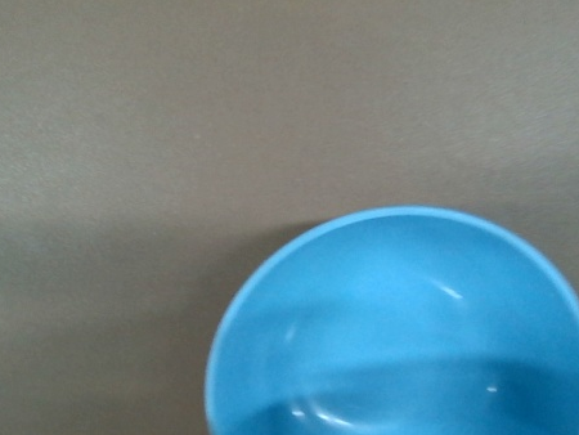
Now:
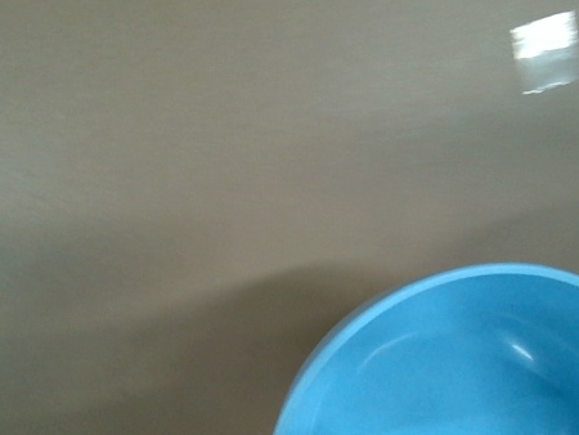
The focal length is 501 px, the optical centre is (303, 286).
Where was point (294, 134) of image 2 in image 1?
[427, 176]
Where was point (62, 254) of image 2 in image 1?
[177, 269]
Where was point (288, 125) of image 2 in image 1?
[423, 166]
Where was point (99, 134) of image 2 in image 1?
[232, 155]
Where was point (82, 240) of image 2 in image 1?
[199, 257]
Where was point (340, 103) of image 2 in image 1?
[480, 149]
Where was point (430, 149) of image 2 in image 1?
[571, 208]
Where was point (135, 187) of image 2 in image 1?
[258, 211]
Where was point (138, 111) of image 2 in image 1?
[273, 137]
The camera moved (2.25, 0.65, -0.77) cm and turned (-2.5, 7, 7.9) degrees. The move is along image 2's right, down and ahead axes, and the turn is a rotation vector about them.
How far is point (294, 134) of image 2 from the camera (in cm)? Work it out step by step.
In image 1: (427, 176)
Lens distortion: small
With the camera's turn undone = (427, 176) rotated by (2.5, -7, -7.9) degrees = (347, 144)
Parallax in x = 347 - 294 = 53 px
Pixels from centre = 347 - 303 = 44 px
Depth = (focal length * move right - pixels from centre * move ahead) / parallax = (501 * 2.25 - 44 * (-0.77)) / 53 = (1127.25 - (-33.88)) / 53 = 1161.13 / 53 = 21.9 cm
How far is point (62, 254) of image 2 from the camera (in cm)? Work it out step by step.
In image 1: (177, 269)
Lens distortion: small
With the camera's turn undone = (177, 269) rotated by (2.5, -7, -7.9) degrees = (107, 269)
Parallax in x = 107 - 62 = 45 px
Pixels from centre = 107 - 303 = -196 px
Depth = (focal length * move right - pixels from centre * move ahead) / parallax = (501 * 2.25 - (-196) * (-0.77)) / 45 = (1127.25 - 150.92) / 45 = 976.33 / 45 = 21.7 cm
